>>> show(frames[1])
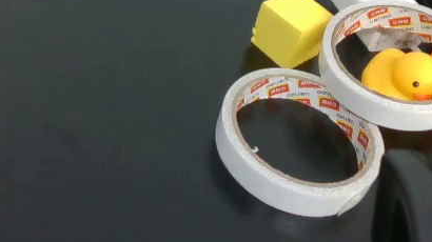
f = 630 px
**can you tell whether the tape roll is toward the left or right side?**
right

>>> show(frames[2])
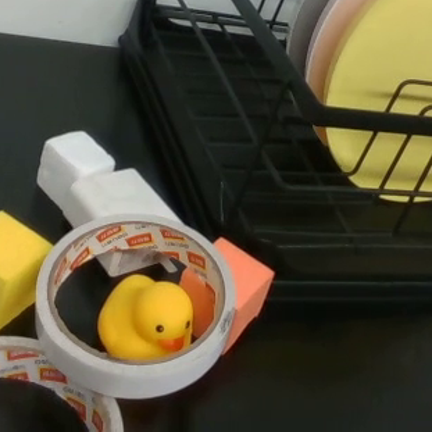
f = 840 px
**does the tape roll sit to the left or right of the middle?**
left

